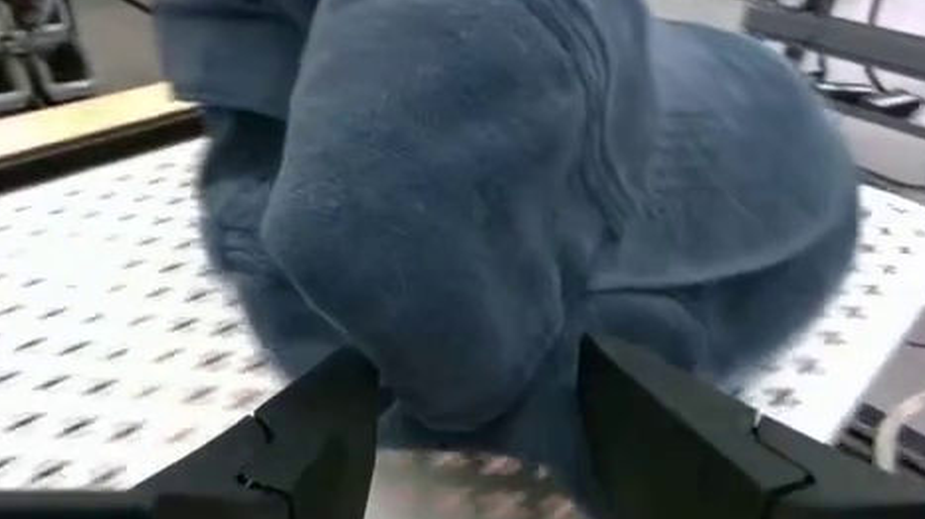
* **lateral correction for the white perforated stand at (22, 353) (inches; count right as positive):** -4.1
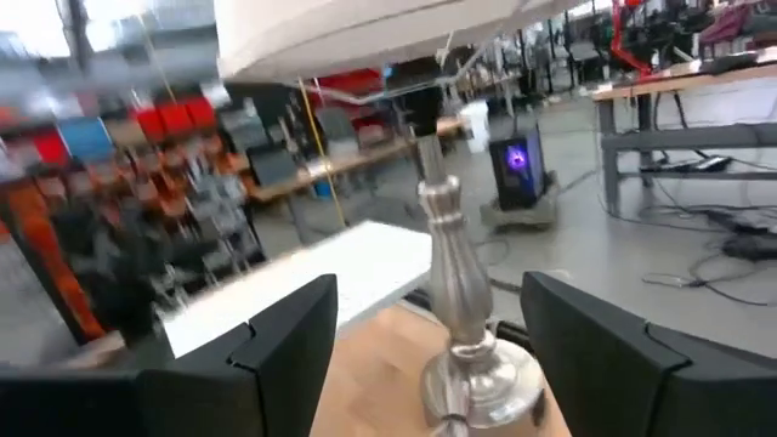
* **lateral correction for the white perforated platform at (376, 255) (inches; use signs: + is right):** -1.1
